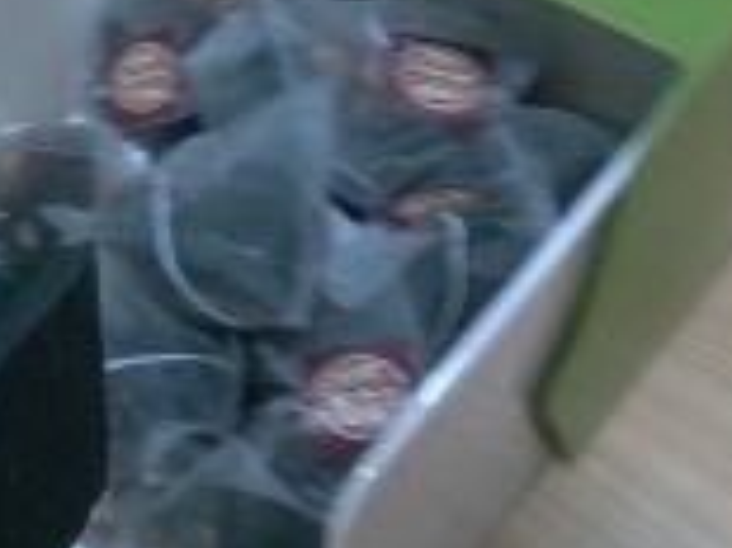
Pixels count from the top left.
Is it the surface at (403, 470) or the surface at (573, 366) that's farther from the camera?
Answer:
The surface at (573, 366)
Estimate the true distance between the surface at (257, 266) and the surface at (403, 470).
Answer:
50 millimetres
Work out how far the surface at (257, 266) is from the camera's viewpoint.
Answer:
180 millimetres
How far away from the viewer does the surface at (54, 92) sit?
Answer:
237 millimetres
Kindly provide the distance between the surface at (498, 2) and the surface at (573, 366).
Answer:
72 millimetres
